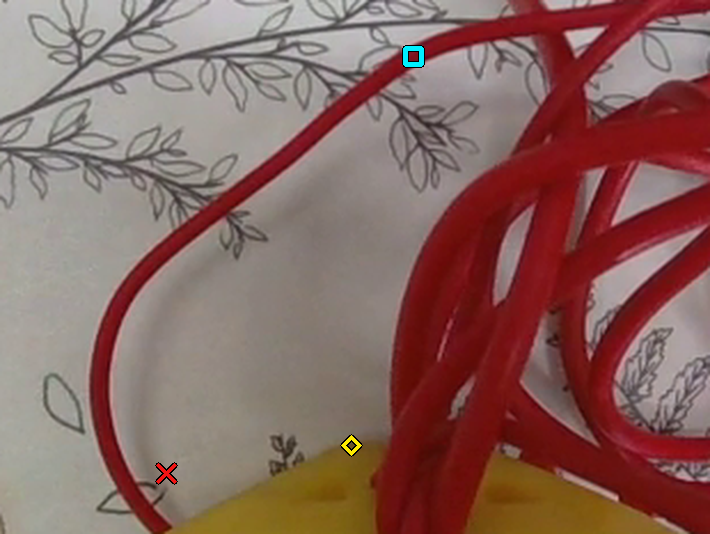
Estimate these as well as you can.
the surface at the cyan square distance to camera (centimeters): 10.1
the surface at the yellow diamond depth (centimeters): 9.3
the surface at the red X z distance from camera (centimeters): 9.8
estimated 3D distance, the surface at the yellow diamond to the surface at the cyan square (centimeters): 4.3
